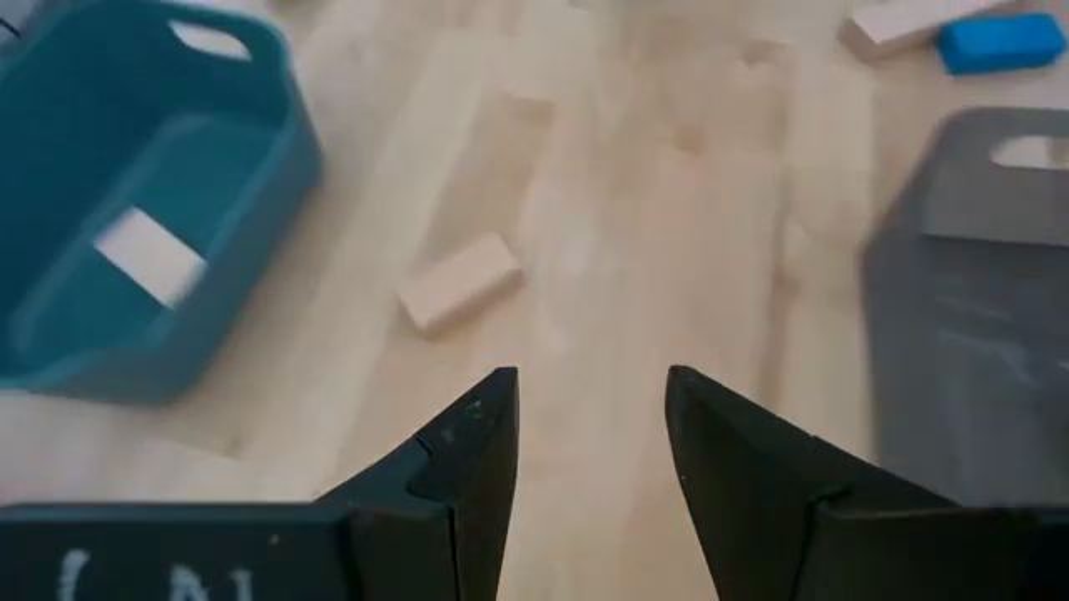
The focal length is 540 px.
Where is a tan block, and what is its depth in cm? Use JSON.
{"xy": [460, 279], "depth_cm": 27.5}
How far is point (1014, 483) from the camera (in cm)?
23.2
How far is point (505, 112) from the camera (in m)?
0.340
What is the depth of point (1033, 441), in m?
0.238
